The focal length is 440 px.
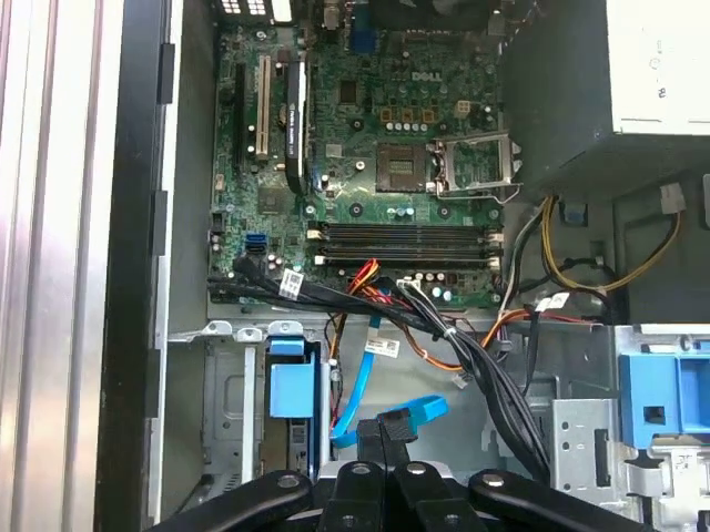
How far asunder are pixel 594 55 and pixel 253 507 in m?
0.29

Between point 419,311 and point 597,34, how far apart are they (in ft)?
0.66

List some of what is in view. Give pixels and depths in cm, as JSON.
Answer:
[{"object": "motherboard", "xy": [388, 145], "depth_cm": 37.6}]

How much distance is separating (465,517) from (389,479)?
0.04m

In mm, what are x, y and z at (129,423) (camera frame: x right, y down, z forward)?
(-101, 69, 198)

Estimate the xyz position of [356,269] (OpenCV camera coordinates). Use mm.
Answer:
(4, -1, 360)

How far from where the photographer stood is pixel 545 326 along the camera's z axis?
0.29 m

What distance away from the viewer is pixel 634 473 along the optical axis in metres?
0.22

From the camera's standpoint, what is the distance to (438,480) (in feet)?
0.36

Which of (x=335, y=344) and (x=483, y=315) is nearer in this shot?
(x=335, y=344)

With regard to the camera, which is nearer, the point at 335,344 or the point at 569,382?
the point at 569,382

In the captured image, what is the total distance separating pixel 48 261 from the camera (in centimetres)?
37.3

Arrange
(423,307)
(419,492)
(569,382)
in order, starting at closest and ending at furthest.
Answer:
(419,492) < (569,382) < (423,307)

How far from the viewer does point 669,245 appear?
322 mm

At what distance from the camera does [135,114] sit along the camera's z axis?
0.688 ft

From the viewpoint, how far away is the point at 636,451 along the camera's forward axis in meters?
0.22

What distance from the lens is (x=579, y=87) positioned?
0.900 ft

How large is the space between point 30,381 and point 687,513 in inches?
18.18
